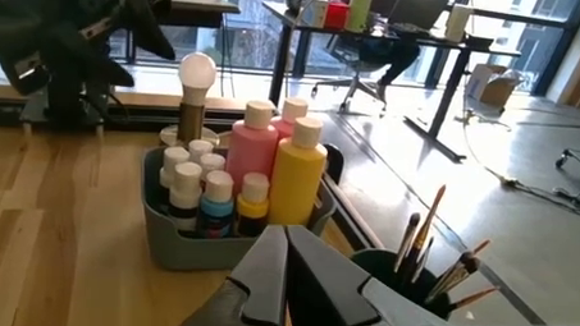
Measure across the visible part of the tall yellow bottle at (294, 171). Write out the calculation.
Real size ≈ 4.8 cm
Endpoints: (274, 167), (320, 176)
Size in the image = √((320 − 274)² + (176 − 167)²) = 47 px
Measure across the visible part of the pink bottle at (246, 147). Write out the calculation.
Real size ≈ 4.8 cm
Endpoints: (229, 144), (274, 152)
Size in the image = √((274 − 229)² + (152 − 144)²) = 46 px
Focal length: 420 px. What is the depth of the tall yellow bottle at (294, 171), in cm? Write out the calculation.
Depth = focal length × real size ÷ size in the image = 420 × 4.8 ÷ 47 = 42.9 cm
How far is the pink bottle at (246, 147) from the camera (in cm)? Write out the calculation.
Depth = focal length × real size ÷ size in the image = 420 × 4.8 ÷ 46 = 43.8 cm
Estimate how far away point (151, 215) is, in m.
0.393
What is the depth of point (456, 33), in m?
2.631
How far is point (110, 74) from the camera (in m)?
0.362
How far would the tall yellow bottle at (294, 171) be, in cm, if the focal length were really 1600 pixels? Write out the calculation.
Depth = focal length × real size ÷ size in the image = 1600 × 4.8 ÷ 47 = 163.4 cm
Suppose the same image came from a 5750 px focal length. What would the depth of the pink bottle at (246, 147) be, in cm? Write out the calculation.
Depth = focal length × real size ÷ size in the image = 5750 × 4.8 ÷ 46 = 600.0 cm
